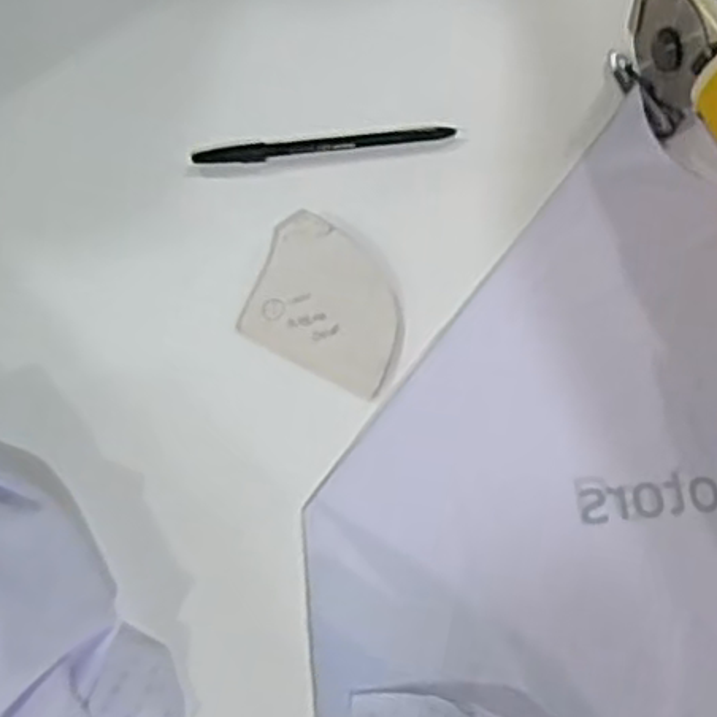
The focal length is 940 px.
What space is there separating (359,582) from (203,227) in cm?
21.1

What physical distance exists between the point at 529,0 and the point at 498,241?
0.182m

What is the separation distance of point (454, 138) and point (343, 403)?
0.172 m

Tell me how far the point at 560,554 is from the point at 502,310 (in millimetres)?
133

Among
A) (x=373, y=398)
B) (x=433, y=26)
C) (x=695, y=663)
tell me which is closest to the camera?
(x=695, y=663)

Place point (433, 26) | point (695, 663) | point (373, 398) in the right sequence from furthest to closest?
1. point (433, 26)
2. point (373, 398)
3. point (695, 663)

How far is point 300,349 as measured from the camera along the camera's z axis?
1.628 feet

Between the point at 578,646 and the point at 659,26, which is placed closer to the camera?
the point at 578,646

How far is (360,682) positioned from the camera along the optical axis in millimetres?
439

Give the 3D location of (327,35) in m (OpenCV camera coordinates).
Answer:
(-0.018, -0.193, 0.567)

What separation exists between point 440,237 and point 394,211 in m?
0.030

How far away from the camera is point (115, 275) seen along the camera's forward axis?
51.7cm

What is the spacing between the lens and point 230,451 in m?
0.479

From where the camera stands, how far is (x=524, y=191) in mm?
528

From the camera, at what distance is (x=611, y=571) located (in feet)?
1.484

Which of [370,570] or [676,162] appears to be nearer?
[370,570]

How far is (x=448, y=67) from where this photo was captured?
22.15 inches

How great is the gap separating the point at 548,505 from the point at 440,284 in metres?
0.131

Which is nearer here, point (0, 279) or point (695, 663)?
point (695, 663)

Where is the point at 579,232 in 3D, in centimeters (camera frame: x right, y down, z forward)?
(12.4, -7.0, 51.8)

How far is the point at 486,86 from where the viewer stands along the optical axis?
22.03 inches

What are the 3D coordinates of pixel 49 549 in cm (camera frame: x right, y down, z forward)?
(-13.6, 8.5, 43.1)

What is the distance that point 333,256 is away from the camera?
50.9 cm
